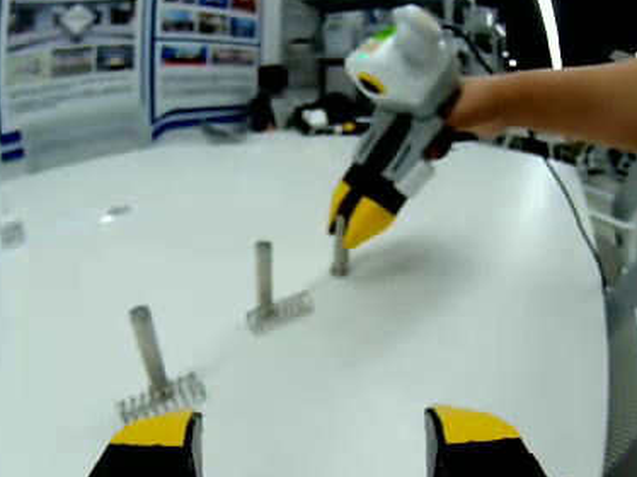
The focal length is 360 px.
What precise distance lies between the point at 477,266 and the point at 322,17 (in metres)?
3.300

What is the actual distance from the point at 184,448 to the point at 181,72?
248.8cm

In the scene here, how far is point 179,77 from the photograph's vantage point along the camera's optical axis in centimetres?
210.2

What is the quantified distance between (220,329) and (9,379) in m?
0.164

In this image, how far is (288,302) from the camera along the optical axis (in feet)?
0.926

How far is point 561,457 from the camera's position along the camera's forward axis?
0.140 meters

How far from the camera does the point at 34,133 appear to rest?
0.748m

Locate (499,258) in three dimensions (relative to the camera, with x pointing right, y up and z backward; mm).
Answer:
(209, -22, -380)

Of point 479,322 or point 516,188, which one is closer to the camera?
point 479,322

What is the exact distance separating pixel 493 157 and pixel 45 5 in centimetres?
233.0

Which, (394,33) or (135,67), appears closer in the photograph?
(394,33)

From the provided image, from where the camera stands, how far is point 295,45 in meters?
2.763

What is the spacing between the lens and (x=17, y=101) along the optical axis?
4.382ft

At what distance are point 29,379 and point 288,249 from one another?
10.82 inches

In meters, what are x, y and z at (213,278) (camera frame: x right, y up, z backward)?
(-0.093, -0.036, -0.312)

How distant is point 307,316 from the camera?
0.882 ft

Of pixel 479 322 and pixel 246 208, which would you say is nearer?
pixel 479 322

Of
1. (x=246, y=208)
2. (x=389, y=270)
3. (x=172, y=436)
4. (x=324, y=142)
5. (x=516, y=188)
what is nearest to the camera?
(x=172, y=436)

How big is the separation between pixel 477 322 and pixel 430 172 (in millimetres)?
126

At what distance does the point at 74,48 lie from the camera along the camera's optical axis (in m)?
1.488

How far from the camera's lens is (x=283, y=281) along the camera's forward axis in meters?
0.315

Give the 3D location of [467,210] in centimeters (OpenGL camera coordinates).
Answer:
(24.0, 4.6, -54.7)

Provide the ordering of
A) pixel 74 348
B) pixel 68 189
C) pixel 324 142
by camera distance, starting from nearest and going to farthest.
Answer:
pixel 74 348 < pixel 68 189 < pixel 324 142
